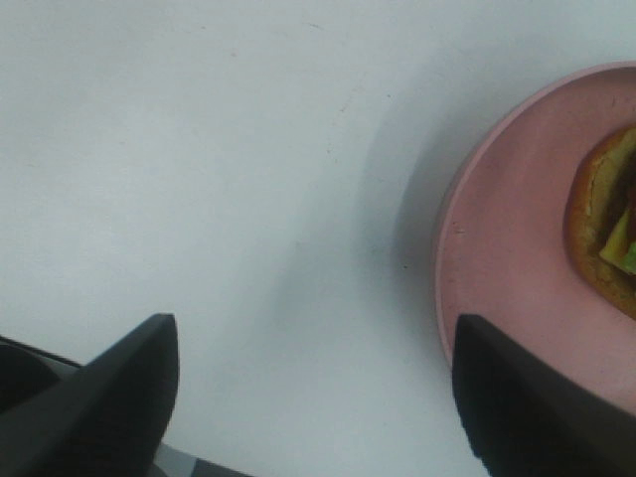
Operator: Which direction and how far sideways to align the fingertips with the burger at <607, 224> (meters)? Return JSON. Use signs: + is right.
Robot: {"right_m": 0.133}
Operator: By how much, and which way, is the pink plate at <497, 259> off to the side of the gripper (meters)? Return JSON. Use signs: + is right.
Robot: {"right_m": 0.095}
Operator: Forward gap along the approach axis between gripper tips and the burger at <607, 224> (meters)? Return JSON.
Robot: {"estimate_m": 0.107}
Operator: What distance separates the pink plate at <497, 259> from the camera (meters)? Return JSON.
Robot: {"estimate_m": 0.257}
